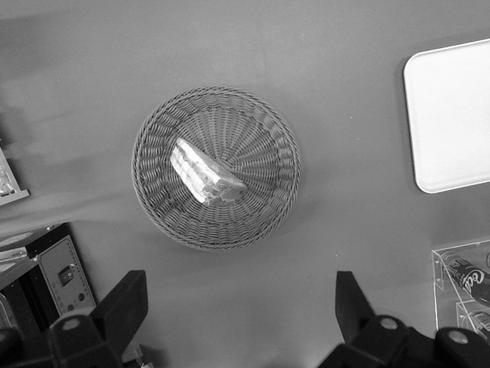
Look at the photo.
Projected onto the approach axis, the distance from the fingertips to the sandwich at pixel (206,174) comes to 337 millimeters.
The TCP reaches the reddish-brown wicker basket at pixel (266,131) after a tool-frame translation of 11 millimeters right, 56 millimeters up and 436 millimeters forward.
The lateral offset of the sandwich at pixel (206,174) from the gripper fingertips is 81 millimeters left.
